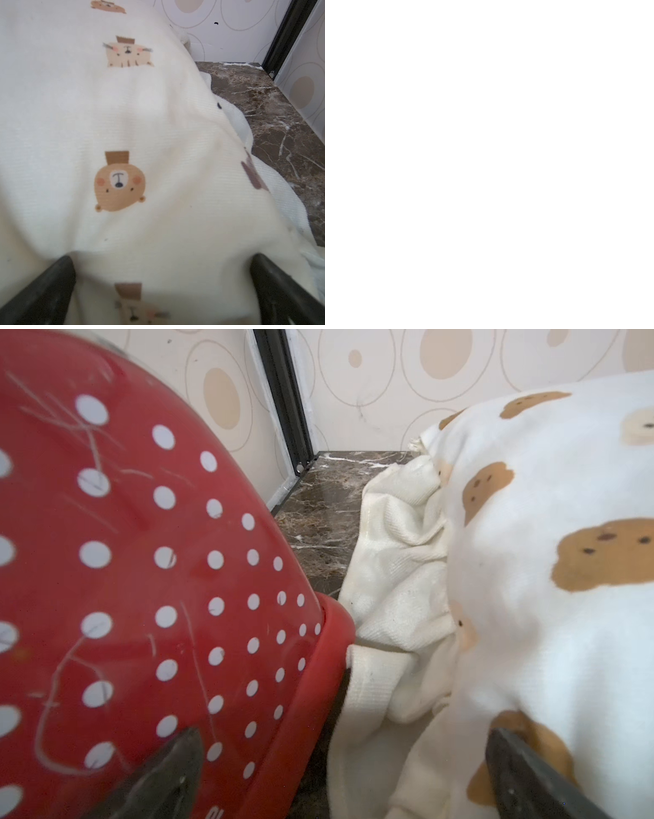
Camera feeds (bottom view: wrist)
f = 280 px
distance gripper fingertips→the red toaster located at 95,593? Round it. 8 cm
The gripper must shift which way to line up with the white pillowcase located at 601,600, left or right? right
Figure out if the end effector must move up or down in its own image frame to point at the white pillowcase located at 601,600. up
